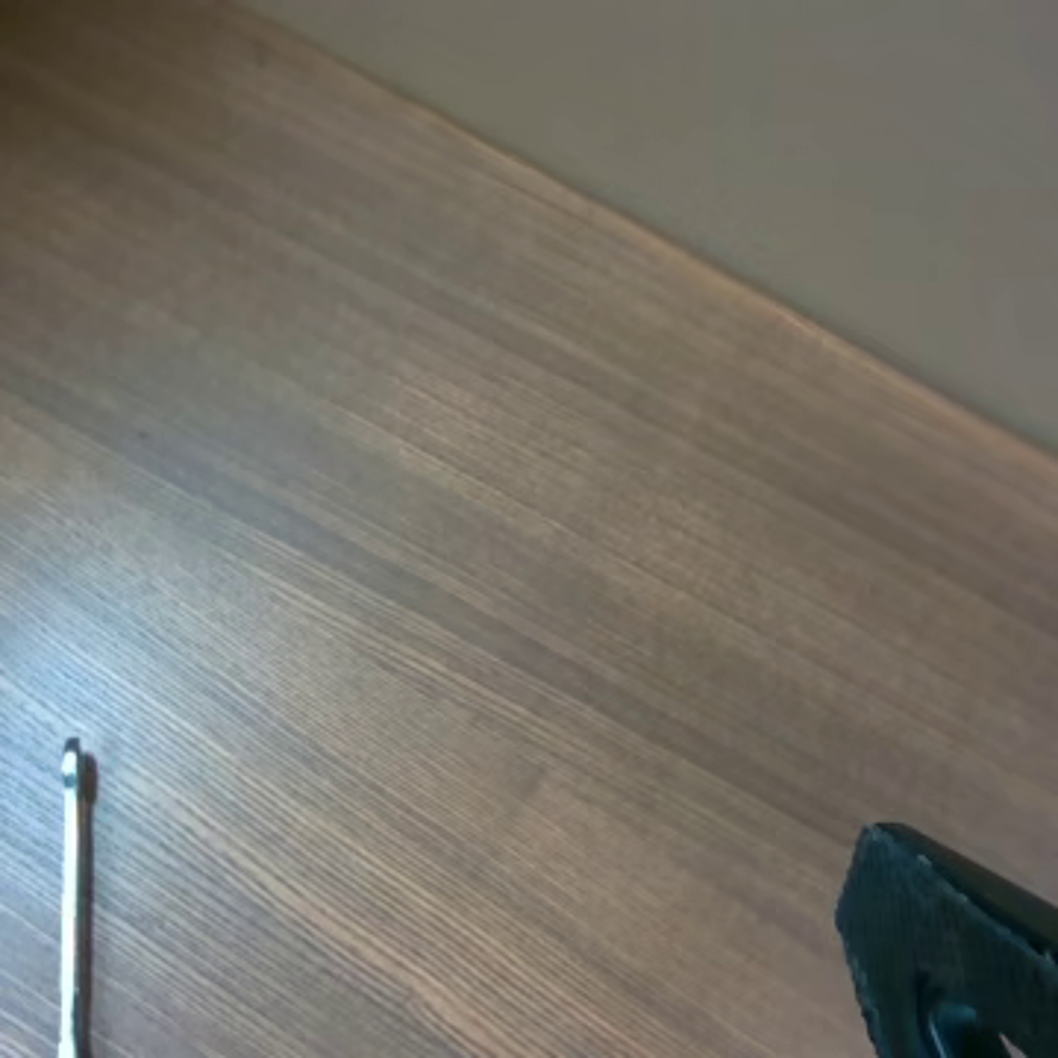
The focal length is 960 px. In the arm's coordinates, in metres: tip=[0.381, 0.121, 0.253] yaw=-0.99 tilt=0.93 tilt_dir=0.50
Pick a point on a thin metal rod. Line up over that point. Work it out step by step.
Thin metal rod: at (77, 762)
Going straight down, the gripper lands at: (316, 974)
Gap right in the image ≈ -0.091 m
Gap up in the image ≈ 0.069 m
Image right, in the arm's axes = (cos(yaw), sin(yaw)) = (cos(-0.99), sin(-0.99)) = (0.549, -0.836)
Image up, in the arm's axes = (-sin(yaw), cos(yaw)) = (0.836, 0.549)
Move = gap right × image right + gap up × image up = -0.091 × (0.549, -0.836) + 0.069 × (0.836, 0.549) = (0.008, 0.114) m
Target = tip + move = (0.381, 0.121) + (0.008, 0.114) = (0.389, 0.235) m
Distance to move = √(0.008² + 0.114²) = 0.114 m
Lined up before moving (within 0.02 m)? 0.114 ≥ 0.02, so no
